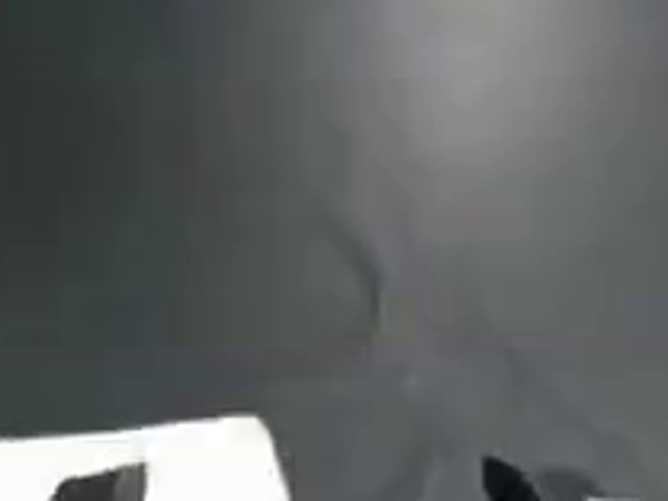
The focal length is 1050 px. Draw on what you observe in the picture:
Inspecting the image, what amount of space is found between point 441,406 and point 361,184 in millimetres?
102

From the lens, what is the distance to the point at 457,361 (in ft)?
0.91

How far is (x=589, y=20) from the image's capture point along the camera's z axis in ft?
1.43

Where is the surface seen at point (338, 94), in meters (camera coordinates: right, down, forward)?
(0.001, -0.059, 0.395)

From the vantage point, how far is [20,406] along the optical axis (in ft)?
0.88

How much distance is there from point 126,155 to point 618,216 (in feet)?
0.55

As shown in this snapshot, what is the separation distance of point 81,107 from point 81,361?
5.72 inches

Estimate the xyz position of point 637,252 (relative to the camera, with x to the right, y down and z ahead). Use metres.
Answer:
(0.089, 0.000, 0.313)

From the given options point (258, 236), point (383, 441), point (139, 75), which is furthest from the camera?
point (139, 75)

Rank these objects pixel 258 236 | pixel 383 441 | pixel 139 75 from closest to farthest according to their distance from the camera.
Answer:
pixel 383 441 → pixel 258 236 → pixel 139 75

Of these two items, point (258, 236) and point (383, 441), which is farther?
point (258, 236)

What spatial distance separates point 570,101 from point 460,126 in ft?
0.14

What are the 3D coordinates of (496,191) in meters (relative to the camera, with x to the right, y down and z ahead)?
(0.051, -0.019, 0.340)

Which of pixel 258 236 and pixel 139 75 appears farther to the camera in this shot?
pixel 139 75

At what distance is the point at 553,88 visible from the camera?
1.290 feet

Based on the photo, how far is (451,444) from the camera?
256mm

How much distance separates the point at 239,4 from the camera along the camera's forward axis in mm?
464

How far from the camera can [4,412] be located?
267mm

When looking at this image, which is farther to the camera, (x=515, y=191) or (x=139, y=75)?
(x=139, y=75)

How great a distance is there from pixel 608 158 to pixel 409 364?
12.0 centimetres

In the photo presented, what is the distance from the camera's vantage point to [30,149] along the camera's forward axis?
37.4 cm

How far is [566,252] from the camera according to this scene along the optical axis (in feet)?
1.03

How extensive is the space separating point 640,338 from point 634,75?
0.15m
